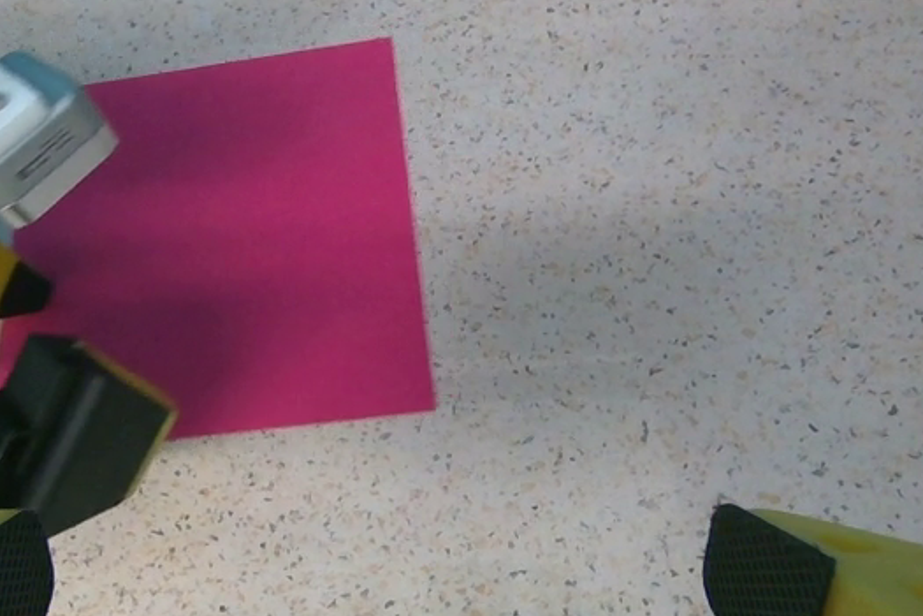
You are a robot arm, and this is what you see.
- Figure out the distance from the fingertips to the pink paper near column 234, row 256.
a) 87.7cm
b) 172.6cm
c) 44.5cm
d) 22.6cm
- d)
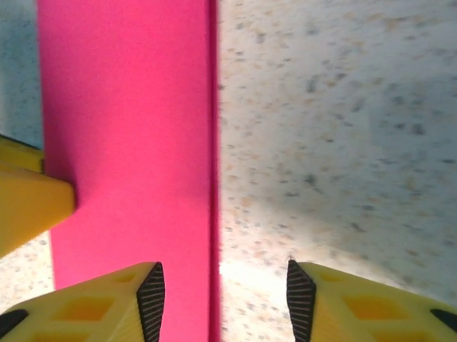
- Figure out the distance from the fingertips to the pink sheet near column 128, row 41.
a) 9.8cm
b) 21.2cm
- a)
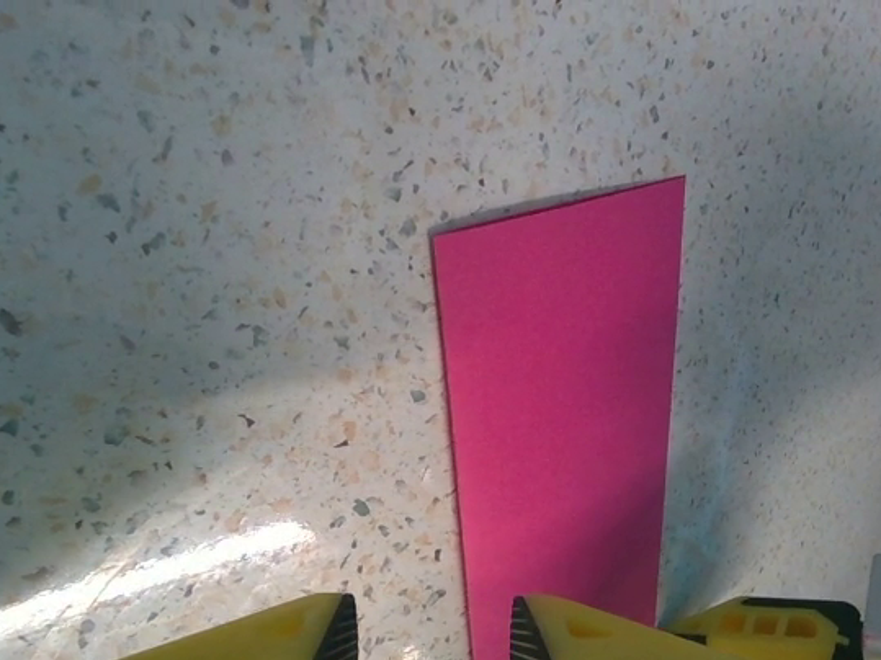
- Figure out the distance from the fingertips to the pink paper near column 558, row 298.
a) 55.4cm
b) 9.1cm
c) 16.7cm
d) 30.4cm
- b)
